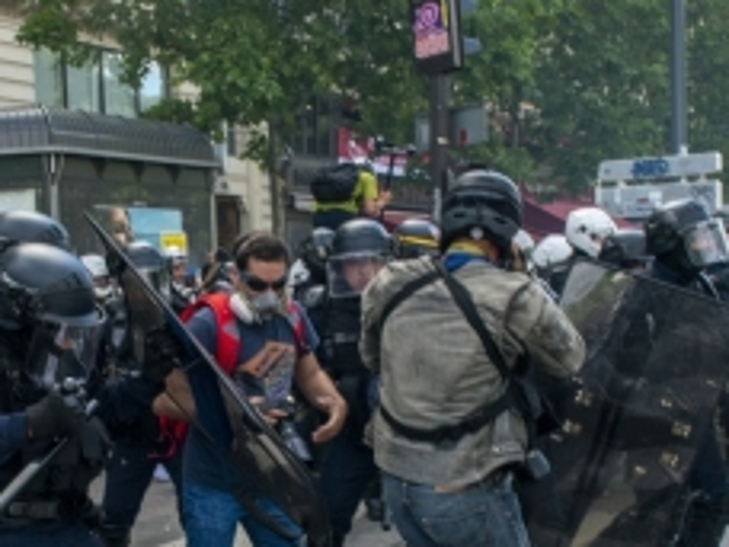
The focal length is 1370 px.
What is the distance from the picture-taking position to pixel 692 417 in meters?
5.45

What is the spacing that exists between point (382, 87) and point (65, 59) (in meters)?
4.75

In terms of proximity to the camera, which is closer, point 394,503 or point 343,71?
point 394,503

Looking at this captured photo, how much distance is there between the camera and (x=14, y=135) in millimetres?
16081

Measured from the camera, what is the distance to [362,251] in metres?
6.29

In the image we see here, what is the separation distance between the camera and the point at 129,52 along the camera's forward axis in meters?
19.2

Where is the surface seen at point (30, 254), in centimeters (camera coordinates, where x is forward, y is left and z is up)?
(360, 89, 5)

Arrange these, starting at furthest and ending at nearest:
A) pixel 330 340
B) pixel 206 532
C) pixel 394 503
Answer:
pixel 330 340
pixel 206 532
pixel 394 503

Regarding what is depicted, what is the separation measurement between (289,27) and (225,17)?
39.0 inches

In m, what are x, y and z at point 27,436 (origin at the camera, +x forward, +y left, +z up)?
(3.40, 0.86, -0.41)

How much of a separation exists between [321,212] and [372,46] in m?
10.7

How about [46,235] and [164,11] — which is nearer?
[46,235]

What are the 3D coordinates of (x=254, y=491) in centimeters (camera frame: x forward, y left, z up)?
(429, 35, -69)

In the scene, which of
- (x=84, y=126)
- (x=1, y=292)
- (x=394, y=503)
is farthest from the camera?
(x=84, y=126)

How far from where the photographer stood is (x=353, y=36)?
744 inches

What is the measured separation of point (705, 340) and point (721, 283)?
3.61m

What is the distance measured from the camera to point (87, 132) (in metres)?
16.7

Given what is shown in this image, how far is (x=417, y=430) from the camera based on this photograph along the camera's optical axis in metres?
4.07

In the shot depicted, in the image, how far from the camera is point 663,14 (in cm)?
2957

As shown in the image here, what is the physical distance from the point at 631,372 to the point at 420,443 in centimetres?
162

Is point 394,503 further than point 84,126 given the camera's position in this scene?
No

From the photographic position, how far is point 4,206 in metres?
15.9

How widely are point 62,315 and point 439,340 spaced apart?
3.74ft
